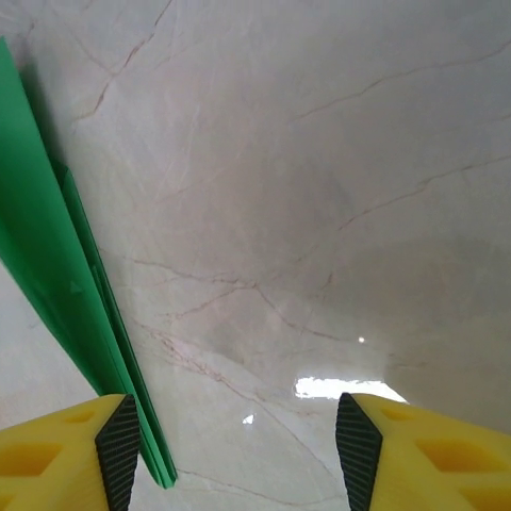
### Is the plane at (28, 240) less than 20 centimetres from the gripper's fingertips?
Yes.

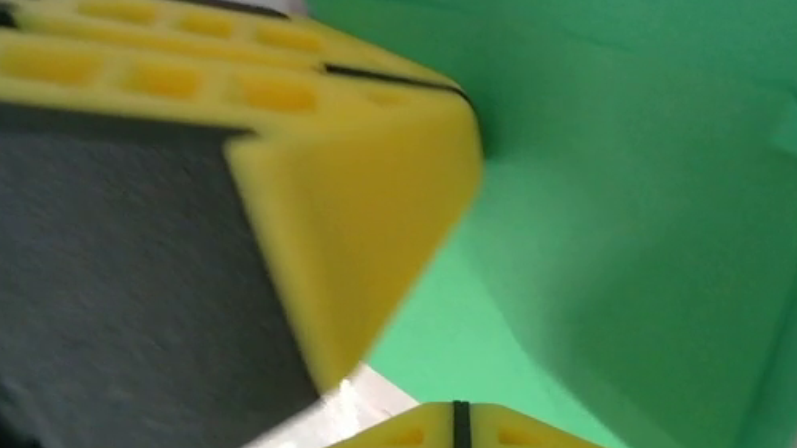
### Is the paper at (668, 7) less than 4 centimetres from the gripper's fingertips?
No.

